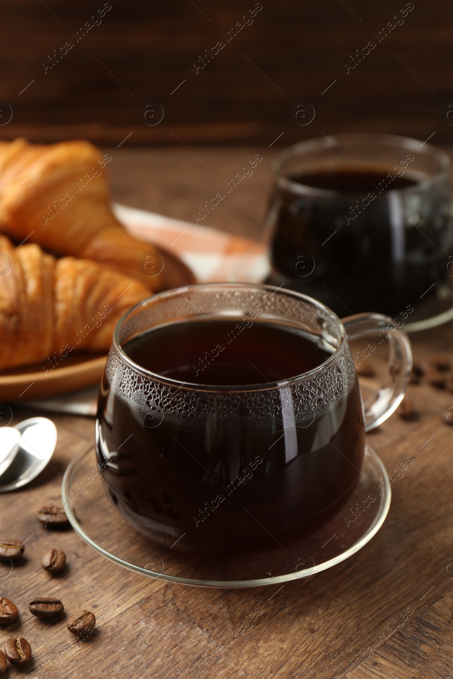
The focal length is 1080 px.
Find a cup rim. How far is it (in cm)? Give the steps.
Position in the image: (234, 386)
Opposite edges: (112, 343), (346, 341)
Apparent size = √((346 - 112)² + (343 - 341)²) = 234 px
True size ≈ 8.5 cm
Distance from the camera = focal length × true size / apparent size = 1080 × 8.5 / 234 = 39.2 cm
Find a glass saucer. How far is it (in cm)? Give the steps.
Position in the image: (222, 567)
Opposite edges: (72, 527), (369, 538)
Apparent size = √((369 - 72)² + (538 - 527)²) = 297 px
True size ≈ 11.3 cm
Distance from the camera = focal length × true size / apparent size = 1080 × 11.3 / 297 = 41.1 cm
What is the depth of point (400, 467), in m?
0.476
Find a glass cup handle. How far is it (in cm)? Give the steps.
Position in the image: (394, 363)
Opposite edges: (375, 314), (389, 416)
Apparent size = √((389 - 375)² + (416 - 314)²) = 103 px
True size ≈ 4.3 cm
Distance from the camera = focal length × true size / apparent size = 1080 × 4.3 / 103 = 45.1 cm
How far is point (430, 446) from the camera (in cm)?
49.3
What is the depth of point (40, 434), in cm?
48.3
